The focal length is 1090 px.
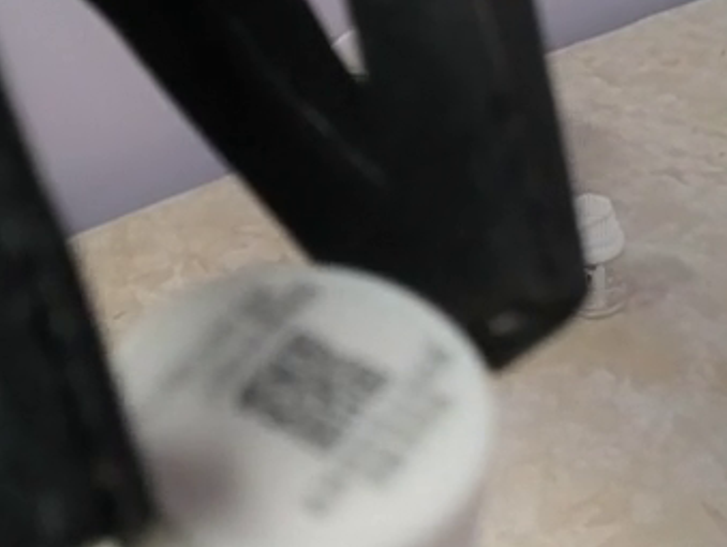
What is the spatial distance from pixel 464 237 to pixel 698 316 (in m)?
0.498

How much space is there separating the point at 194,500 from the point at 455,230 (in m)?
0.026

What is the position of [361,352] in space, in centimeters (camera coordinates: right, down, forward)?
(0.0, 0.5, 6.9)

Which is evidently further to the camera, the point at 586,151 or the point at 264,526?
the point at 586,151

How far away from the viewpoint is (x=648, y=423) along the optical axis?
490mm

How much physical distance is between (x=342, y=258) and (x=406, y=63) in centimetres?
2.0

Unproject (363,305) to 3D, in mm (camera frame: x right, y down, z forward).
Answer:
(0, 2, 72)

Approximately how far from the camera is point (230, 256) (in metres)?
0.666

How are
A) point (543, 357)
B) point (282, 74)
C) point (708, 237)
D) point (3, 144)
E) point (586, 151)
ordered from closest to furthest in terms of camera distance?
point (3, 144), point (282, 74), point (543, 357), point (708, 237), point (586, 151)

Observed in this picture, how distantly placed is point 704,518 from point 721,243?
197 millimetres

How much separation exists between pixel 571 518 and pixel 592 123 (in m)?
0.342

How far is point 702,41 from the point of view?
79.2cm

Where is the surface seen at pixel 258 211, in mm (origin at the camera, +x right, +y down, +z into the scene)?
(-68, -40, 703)

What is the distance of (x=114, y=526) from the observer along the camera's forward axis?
5.2cm

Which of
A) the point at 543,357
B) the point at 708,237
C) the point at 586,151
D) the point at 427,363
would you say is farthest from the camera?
the point at 586,151

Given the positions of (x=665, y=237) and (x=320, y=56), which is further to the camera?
(x=665, y=237)

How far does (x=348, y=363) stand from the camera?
69 mm

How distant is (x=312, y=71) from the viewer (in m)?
0.094

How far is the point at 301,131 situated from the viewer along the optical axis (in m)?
0.089

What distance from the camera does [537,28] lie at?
71mm

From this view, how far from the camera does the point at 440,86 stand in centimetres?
7.2

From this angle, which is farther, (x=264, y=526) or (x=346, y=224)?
(x=346, y=224)
